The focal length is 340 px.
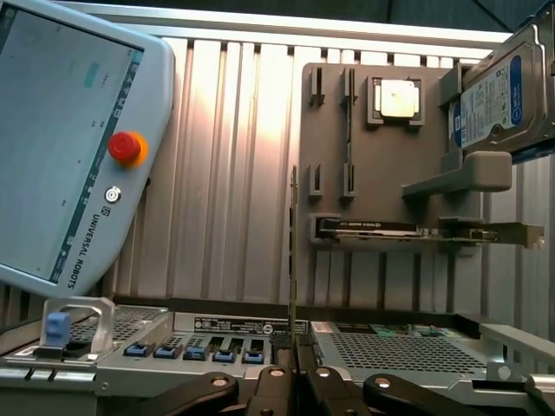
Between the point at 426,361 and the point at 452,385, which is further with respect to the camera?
the point at 426,361

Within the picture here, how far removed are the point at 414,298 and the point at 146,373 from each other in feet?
0.97

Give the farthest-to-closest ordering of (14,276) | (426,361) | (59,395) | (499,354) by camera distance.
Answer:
1. (14,276)
2. (499,354)
3. (426,361)
4. (59,395)

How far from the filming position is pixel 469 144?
341mm

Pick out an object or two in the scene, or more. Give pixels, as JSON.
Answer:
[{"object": "ram", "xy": [293, 259]}]

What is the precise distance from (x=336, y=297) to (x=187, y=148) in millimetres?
239

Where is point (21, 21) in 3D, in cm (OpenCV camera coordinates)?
(-27.7, -20.7, 36.6)

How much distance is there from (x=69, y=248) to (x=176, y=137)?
0.539ft

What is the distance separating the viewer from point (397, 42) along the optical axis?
0.41 metres

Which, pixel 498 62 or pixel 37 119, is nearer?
pixel 498 62

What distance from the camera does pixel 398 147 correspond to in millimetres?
388

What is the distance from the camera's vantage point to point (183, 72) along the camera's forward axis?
15.66 inches

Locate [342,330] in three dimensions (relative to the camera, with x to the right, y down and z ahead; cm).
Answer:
(6.5, 11.6, 33.4)

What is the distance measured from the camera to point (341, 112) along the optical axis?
39.0 centimetres

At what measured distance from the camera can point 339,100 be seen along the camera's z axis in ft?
1.28

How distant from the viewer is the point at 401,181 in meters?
0.39

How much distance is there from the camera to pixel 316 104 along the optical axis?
0.39m

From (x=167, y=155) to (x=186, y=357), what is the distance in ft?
0.77
